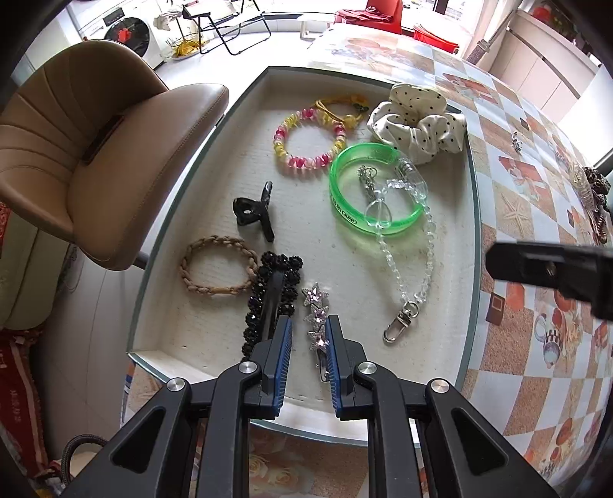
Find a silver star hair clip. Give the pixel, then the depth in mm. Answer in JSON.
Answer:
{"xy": [316, 316], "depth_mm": 149}

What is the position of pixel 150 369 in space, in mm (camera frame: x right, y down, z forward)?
(-100, 68, 113)

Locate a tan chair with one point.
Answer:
(104, 153)

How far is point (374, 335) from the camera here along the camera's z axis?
0.486 feet

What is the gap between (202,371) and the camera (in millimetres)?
143

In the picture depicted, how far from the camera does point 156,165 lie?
1.142 feet

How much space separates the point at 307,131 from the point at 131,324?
0.21 meters

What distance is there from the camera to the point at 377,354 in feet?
0.47

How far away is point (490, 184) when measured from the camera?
0.609ft

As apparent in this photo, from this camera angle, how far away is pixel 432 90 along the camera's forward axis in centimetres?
15.0

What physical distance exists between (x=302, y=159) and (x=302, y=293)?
0.10 meters

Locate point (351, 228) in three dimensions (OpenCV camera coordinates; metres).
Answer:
(0.030, -0.024, 0.167)

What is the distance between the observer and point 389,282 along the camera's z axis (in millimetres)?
157

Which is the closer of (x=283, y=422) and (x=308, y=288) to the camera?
(x=283, y=422)

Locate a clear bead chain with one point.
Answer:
[430, 254]

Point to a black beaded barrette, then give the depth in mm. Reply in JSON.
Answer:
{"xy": [274, 299], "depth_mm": 146}

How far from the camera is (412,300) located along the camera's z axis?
154 mm

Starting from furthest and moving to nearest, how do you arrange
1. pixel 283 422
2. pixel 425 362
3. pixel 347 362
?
1. pixel 425 362
2. pixel 283 422
3. pixel 347 362

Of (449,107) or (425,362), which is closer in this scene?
(425,362)

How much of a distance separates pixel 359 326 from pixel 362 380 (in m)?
0.08

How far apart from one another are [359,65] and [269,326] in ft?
1.12

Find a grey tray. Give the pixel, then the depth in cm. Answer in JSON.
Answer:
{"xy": [473, 215], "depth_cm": 14.2}

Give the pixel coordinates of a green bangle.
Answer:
(345, 207)
